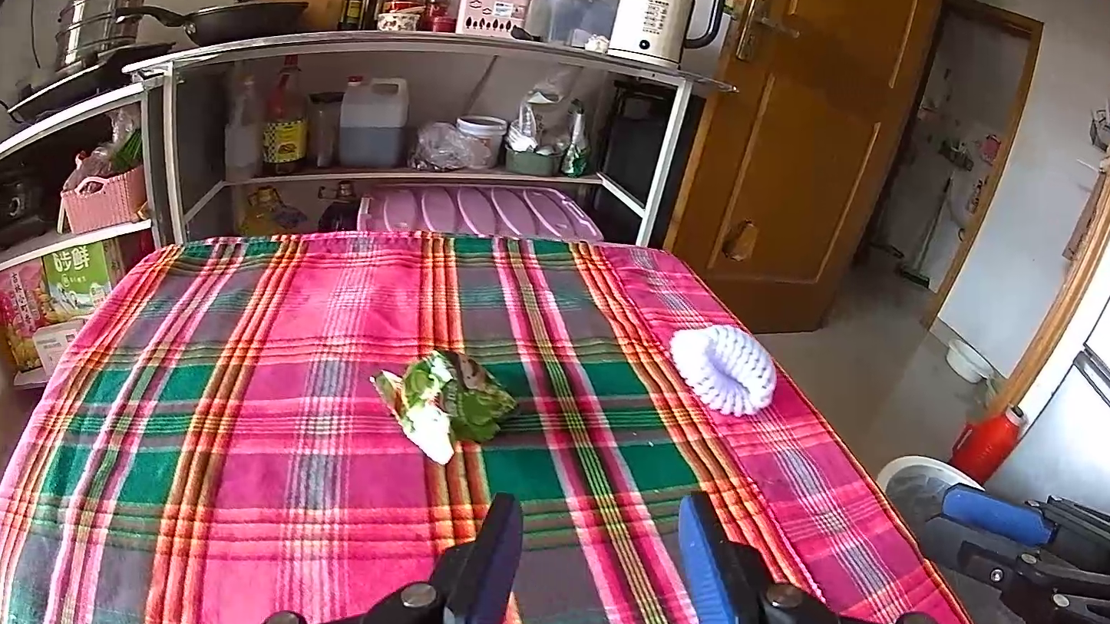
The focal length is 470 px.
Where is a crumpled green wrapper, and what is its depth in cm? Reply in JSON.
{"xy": [444, 404], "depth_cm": 22.0}
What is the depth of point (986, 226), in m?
1.71
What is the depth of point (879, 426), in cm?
128.7
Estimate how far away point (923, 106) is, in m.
2.21
